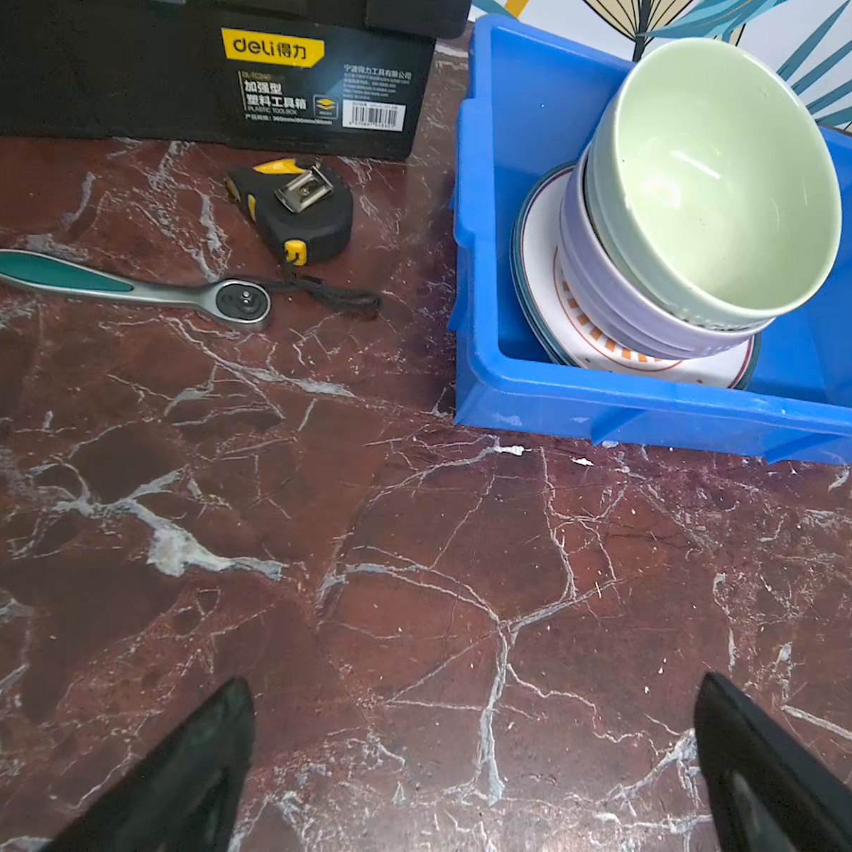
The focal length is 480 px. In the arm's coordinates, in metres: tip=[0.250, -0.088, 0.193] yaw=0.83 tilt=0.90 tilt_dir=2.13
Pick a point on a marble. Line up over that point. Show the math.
Marble: at (113, 507)
Going straight down, the gripper lands at: (362, 660)
Gap right in the picture ≈ -0.132 m
Gap up in the picture ≈ 0.070 m
Picture right, in the arm's axes = (cos(yaw), sin(yaw)) = (cos(0.83), sin(0.83)) = (0.675, 0.738)
Picture up, in the arm's axes = (-sin(yaw), cos(yaw)) = (-0.738, 0.675)
Move = gap right · picture right + gap up · picture up = -0.132 · (0.675, 0.738) + 0.070 · (-0.738, 0.675) = (-0.141, -0.050) m
Goal = tip + move = (0.250, -0.088) + (-0.141, -0.050) = (0.109, -0.138) m
Length of the move = √((-0.141)² + (-0.050)²) = 0.150 m
Lined up before the move (within 0.02 m)? 0.150 ≥ 0.02, so no
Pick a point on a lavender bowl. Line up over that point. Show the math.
Lavender bowl: at (624, 312)
Going straight down, the gripper lands at: (362, 660)
Gap right in the picture ≈ 0.124 m
Gap up in the picture ≈ 0.172 m
Picture right, in the arm's axes = (cos(yaw), sin(yaw)) = (cos(0.83), sin(0.83)) = (0.675, 0.738)
Picture up, in the arm's axes = (-sin(yaw), cos(yaw)) = (-0.738, 0.675)
Move = gap right · picture right + gap up · picture up = 0.124 · (0.675, 0.738) + 0.172 · (-0.738, 0.675) = (-0.043, 0.208) m
Goal = tip + move = (0.250, -0.088) + (-0.043, 0.208) = (0.207, 0.120) m
Length of the move = √((-0.043)² + 0.208²) = 0.212 m
Lined up before the move (within 0.02 m)? 0.212 ≥ 0.02, so no
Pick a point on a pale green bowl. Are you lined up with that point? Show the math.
Pale green bowl: at (713, 187)
Going straight down, the gripper lands at: (362, 660)
Gap right in the picture ≈ 0.202 m
Gap up in the picture ≈ 0.273 m
Picture right, in the arm's axes = (cos(yaw), sin(yaw)) = (cos(0.83), sin(0.83)) = (0.675, 0.738)
Picture up, in the arm's axes = (-sin(yaw), cos(yaw)) = (-0.738, 0.675)
Move = gap right · picture right + gap up · picture up = 0.202 · (0.675, 0.738) + 0.273 · (-0.738, 0.675) = (-0.065, 0.333) m
Goal = tip + move = (0.250, -0.088) + (-0.065, 0.333) = (0.185, 0.245) m
Length of the move = √((-0.065)² + 0.333²) = 0.339 m
Lined up (within 0.02 m)? 0.339 ≥ 0.02, so no
